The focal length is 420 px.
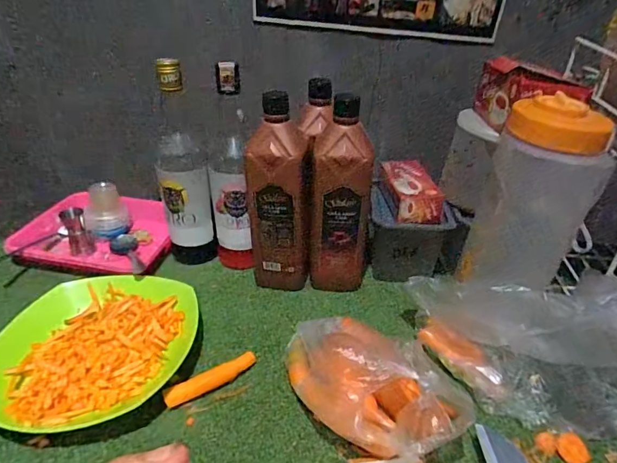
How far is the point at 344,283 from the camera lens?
56.9 cm

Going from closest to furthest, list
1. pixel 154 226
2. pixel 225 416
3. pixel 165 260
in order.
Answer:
pixel 225 416 < pixel 165 260 < pixel 154 226

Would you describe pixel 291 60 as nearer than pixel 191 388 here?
No

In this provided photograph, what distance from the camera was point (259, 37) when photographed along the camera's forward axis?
5.076 feet

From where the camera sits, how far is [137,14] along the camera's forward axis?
1450mm

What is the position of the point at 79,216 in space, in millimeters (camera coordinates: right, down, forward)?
(-345, -23, 640)

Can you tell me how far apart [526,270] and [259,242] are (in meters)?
0.33

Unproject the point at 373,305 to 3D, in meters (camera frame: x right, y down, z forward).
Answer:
(0.089, 0.101, 0.572)

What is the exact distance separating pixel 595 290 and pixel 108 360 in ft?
1.85

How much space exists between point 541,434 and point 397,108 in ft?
4.49

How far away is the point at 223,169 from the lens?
0.58 metres

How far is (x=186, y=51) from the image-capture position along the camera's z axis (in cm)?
152.9

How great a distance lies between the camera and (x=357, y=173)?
1.602 ft

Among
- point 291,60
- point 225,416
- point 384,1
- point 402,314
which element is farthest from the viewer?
point 291,60

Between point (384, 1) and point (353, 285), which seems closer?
point (353, 285)

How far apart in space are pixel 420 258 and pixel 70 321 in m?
0.45

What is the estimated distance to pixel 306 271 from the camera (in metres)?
0.58

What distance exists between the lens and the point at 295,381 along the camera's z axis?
0.45 m

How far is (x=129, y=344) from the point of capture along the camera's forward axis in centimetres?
47.9

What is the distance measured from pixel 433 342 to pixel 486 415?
0.303 ft

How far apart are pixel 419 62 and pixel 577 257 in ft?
3.77

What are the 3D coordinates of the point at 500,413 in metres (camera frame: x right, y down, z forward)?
(0.198, 0.188, 0.429)
